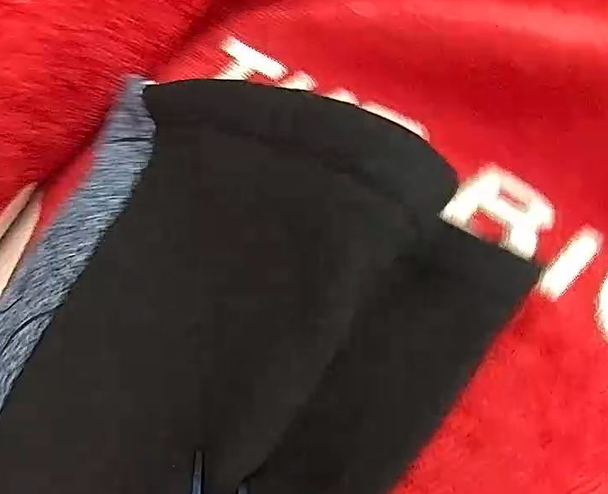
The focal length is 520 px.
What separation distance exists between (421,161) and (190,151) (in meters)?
0.077

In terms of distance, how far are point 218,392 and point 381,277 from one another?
0.173 ft

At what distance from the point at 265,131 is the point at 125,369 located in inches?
3.34

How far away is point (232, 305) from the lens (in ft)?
0.465

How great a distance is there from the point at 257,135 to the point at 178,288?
0.055 m

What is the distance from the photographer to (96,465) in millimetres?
130

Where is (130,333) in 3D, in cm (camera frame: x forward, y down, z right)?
(14.5, 2.5, -5.0)

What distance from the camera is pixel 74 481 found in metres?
0.129

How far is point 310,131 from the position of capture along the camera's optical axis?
0.512 ft

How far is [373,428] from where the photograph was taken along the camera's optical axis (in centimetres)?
12.2

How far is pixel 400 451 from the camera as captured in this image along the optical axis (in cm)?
12.0

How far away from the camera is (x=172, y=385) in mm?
135

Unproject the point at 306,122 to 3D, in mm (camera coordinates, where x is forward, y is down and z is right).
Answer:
(157, -38, 1)

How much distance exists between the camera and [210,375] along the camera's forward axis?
13.3 cm

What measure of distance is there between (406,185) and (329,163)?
23 mm

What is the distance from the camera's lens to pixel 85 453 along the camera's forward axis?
0.433 ft

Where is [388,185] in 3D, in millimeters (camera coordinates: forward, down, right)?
(144, -17, 24)

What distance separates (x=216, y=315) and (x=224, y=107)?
74 mm
